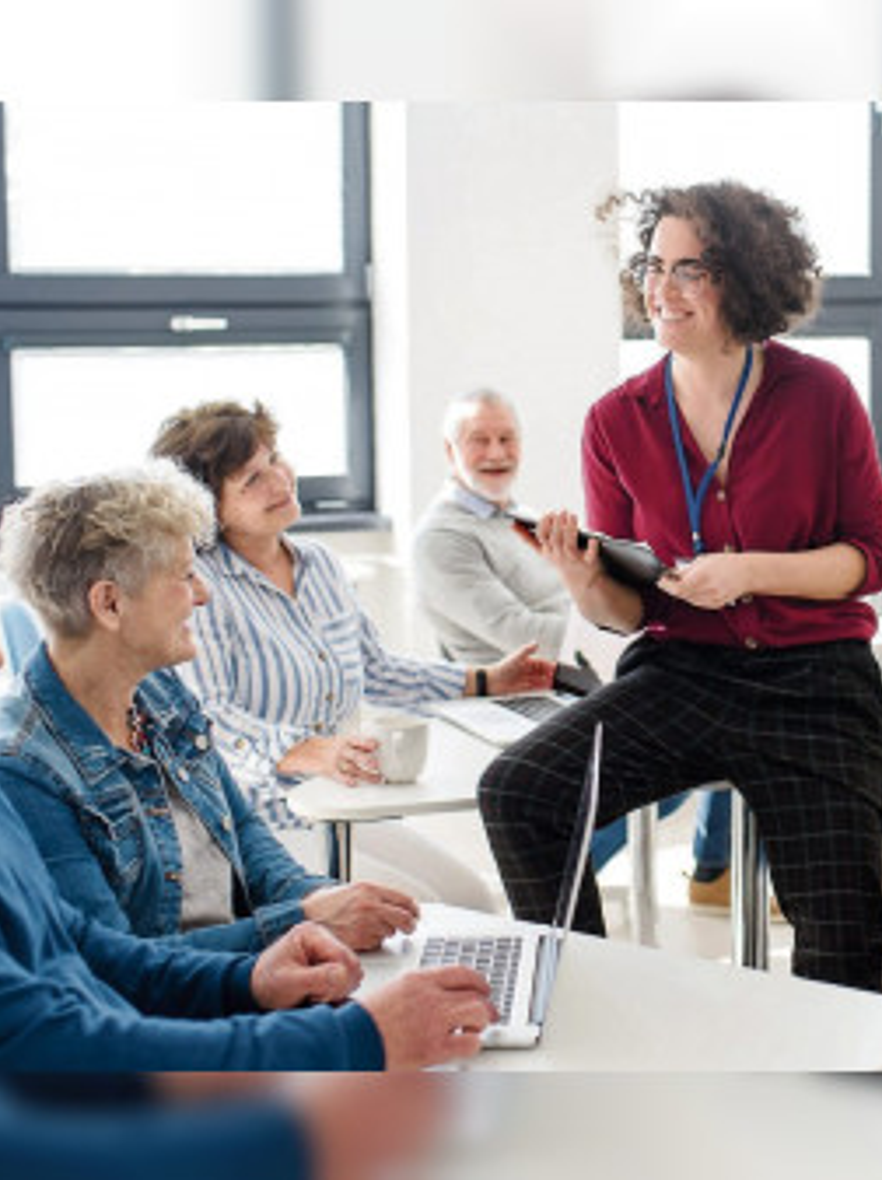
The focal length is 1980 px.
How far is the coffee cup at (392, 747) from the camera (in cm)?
267.2
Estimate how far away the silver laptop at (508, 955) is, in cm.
185.4
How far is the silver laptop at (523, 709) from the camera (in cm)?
312.9
